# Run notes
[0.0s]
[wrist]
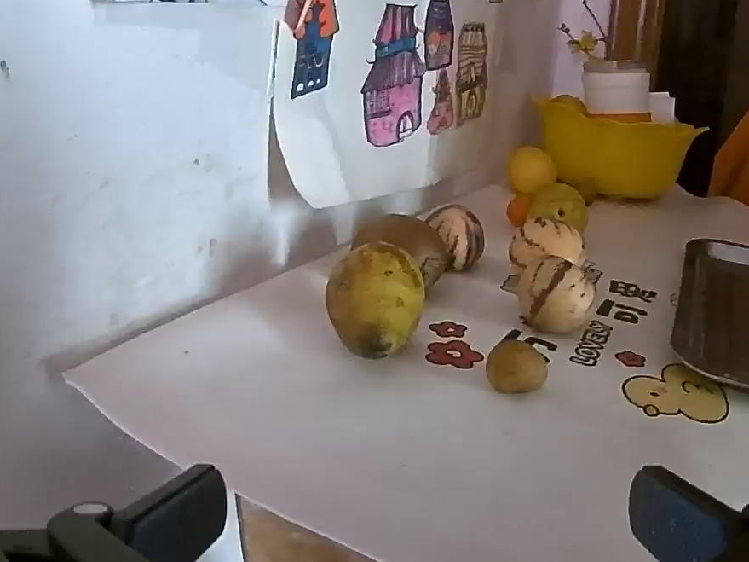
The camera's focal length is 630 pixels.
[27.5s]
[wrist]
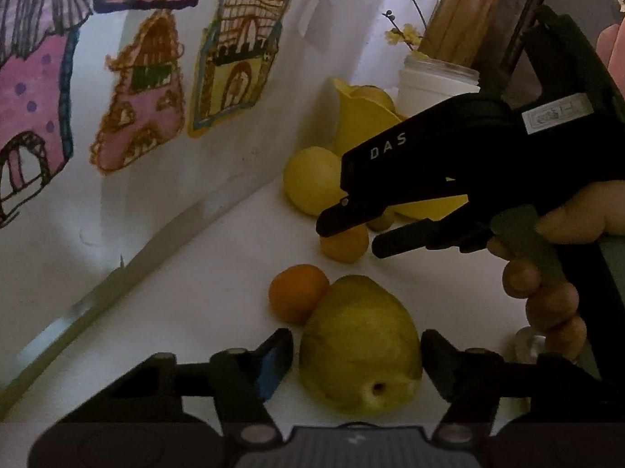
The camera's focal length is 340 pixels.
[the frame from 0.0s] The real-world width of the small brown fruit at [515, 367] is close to three centimetres.
